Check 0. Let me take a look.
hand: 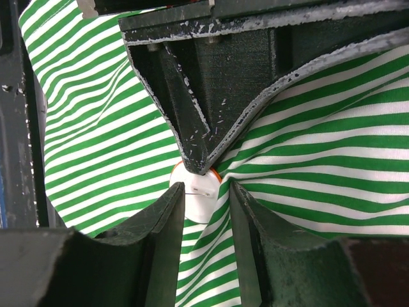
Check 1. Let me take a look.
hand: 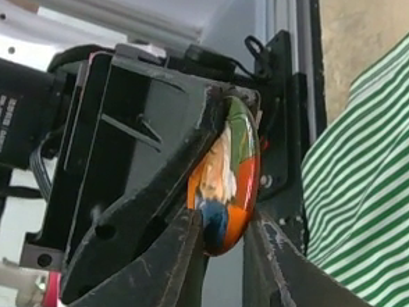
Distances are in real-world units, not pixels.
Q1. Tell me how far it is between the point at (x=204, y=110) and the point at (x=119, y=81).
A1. About 7.2 centimetres

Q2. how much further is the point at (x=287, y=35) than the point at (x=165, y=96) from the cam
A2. About 43.9 centimetres

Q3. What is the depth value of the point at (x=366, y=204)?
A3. About 42.9 centimetres

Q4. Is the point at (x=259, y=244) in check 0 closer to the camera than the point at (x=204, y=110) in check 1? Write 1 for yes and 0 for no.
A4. 1

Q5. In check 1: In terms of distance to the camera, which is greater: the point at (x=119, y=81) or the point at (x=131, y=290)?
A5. The point at (x=119, y=81)

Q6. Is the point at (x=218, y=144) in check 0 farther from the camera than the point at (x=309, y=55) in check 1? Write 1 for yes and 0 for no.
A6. 0

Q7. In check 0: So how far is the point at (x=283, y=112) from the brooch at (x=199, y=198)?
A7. About 6.9 centimetres

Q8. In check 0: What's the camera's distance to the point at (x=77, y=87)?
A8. About 19.7 centimetres

